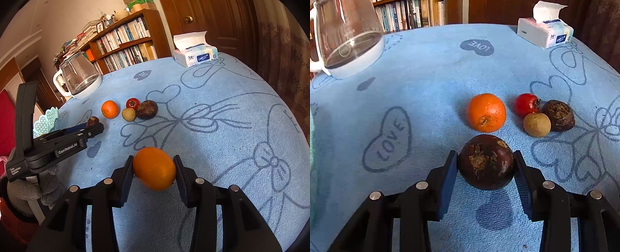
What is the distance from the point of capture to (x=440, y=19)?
81.7cm

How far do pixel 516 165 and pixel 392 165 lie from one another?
0.372 ft

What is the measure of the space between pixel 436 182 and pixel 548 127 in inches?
4.63

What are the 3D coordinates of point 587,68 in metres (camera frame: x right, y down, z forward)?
(0.244, -0.113, 0.243)

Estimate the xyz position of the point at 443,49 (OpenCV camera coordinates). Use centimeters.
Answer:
(-4.4, -14.1, 27.8)

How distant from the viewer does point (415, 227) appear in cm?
5.5

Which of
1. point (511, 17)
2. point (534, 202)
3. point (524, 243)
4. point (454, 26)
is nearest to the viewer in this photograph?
point (534, 202)

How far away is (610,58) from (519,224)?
2.958 feet

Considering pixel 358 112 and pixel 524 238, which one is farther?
pixel 358 112

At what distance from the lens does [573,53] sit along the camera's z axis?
0.927 ft

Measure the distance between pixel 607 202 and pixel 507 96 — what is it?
16.6 centimetres

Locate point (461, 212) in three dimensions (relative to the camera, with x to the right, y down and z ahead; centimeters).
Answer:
(-0.5, 7.0, 11.8)

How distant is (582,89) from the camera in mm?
204

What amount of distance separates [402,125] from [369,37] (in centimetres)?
20.5

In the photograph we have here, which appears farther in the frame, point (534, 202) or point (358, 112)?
point (358, 112)

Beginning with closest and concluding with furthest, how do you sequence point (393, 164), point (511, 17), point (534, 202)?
point (534, 202), point (393, 164), point (511, 17)

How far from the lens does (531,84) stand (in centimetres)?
20.8

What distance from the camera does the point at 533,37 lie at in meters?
0.30

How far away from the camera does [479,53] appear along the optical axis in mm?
267

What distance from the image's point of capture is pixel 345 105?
19.2cm

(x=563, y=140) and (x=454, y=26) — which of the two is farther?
(x=454, y=26)

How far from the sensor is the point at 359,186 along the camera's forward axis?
12.7 cm

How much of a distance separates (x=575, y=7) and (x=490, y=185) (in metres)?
1.21
